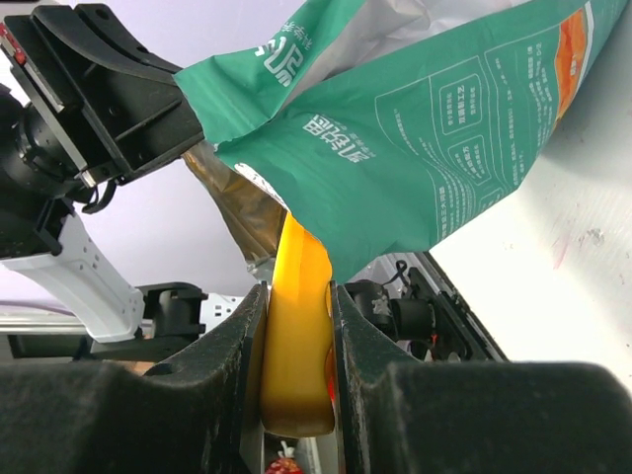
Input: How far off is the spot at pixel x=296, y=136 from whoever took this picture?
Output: 18.9 centimeters, roughly.
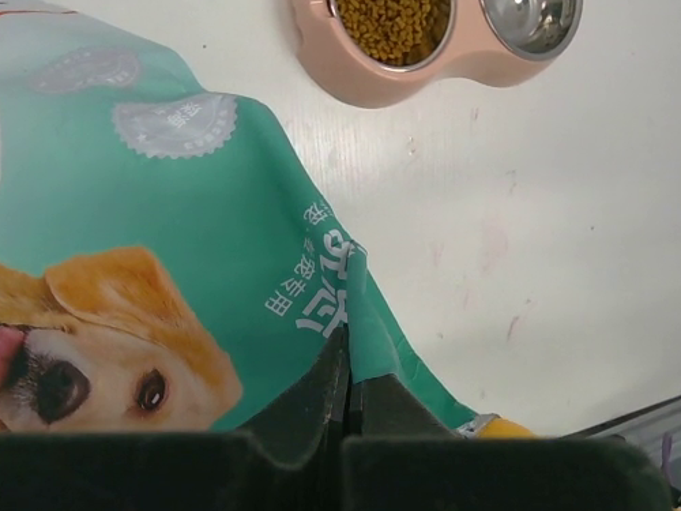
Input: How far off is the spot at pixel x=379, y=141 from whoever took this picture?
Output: 49.9 centimeters, roughly.
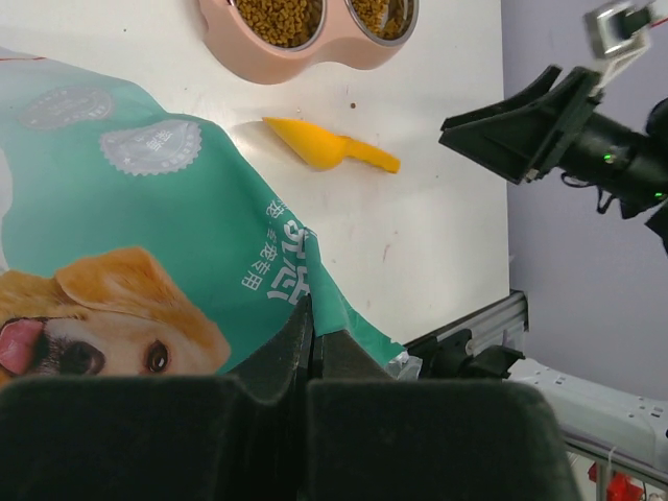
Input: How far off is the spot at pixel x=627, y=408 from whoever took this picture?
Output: 46.7 centimeters, roughly.
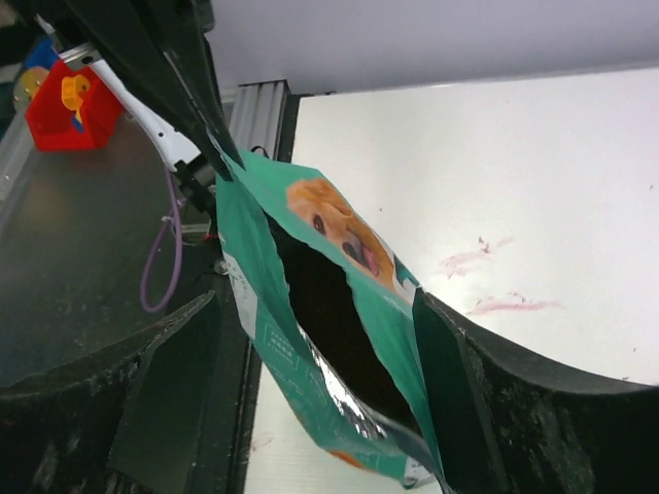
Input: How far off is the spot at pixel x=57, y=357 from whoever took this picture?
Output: 56.3 centimeters, roughly.
